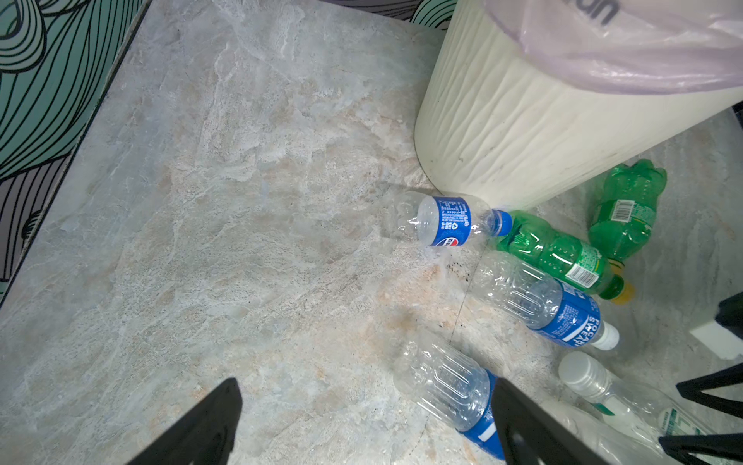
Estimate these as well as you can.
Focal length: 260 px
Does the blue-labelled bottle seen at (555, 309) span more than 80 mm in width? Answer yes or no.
No
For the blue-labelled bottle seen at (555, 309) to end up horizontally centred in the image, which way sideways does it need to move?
Left
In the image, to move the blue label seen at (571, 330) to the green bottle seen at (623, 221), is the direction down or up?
Up
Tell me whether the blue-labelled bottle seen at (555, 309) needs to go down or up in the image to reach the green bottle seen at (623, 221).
Up
